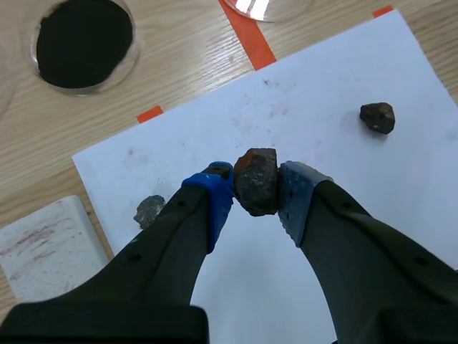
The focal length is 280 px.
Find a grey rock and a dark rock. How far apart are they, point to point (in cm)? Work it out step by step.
Grey rock: pixel (149, 211), depth ≈ 19.3 cm
Dark rock: pixel (376, 118), depth ≈ 21.3 cm
Offset in the image plane ≈ 18.0 cm
Depth offset = 21.3 − 19.3 = 2.0 cm
Distance = √(offset in the image plane² + depth offset²) = √(18.0² + 2.0²) = 18.1 cm
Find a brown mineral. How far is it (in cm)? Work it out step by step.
Pixel: (256, 179)
Opposite edges: (255, 148), (255, 216)
Size in the image = 216 − 148 = 68 px
Physical size ≈ 3.3 cm
Depth = focal length × physical size / size in the image = 280 × 3.3 / 68 = 13.6 cm
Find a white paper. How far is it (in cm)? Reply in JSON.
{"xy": [314, 92], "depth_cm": 22.9}
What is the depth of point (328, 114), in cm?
22.7
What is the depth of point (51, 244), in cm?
19.2
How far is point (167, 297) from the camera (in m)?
0.082
